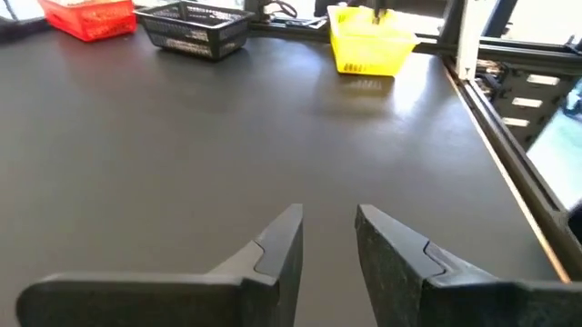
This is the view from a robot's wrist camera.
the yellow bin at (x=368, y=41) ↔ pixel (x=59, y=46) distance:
49.0 cm
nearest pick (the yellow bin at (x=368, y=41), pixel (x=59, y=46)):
the yellow bin at (x=368, y=41)
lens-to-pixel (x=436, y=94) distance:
40.9 cm
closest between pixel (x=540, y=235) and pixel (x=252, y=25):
pixel (x=540, y=235)
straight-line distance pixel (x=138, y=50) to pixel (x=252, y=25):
20.9 cm
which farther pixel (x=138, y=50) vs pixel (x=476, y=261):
pixel (x=138, y=50)
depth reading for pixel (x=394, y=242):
7.2 cm
